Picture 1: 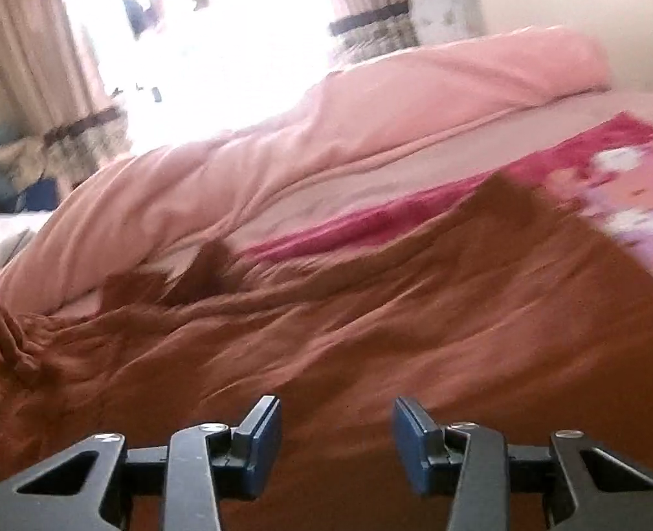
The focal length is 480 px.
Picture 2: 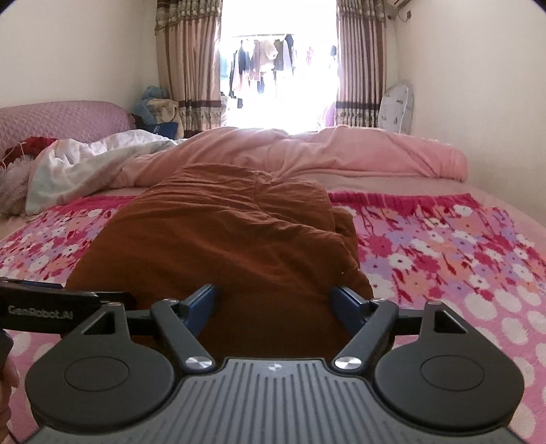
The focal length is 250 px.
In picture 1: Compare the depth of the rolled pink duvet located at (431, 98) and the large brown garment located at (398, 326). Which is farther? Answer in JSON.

{"value": "rolled pink duvet"}

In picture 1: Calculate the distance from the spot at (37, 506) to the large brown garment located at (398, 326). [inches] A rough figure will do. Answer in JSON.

{"value_in": 7}

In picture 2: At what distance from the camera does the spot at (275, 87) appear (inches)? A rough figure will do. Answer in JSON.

{"value_in": 104}

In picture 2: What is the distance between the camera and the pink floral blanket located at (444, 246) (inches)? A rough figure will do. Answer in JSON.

{"value_in": 13}

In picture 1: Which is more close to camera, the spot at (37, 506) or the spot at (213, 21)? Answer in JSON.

{"value": "spot at (37, 506)"}

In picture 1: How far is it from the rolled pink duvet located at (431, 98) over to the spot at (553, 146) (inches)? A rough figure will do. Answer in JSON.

{"value_in": 10}

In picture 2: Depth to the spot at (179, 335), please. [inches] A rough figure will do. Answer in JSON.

{"value_in": 3}

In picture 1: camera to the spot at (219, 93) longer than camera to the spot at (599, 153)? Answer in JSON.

{"value": true}

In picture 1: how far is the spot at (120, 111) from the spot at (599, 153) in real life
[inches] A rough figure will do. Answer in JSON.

{"value_in": 87}

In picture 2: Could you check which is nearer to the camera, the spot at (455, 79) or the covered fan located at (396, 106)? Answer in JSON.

{"value": "spot at (455, 79)"}

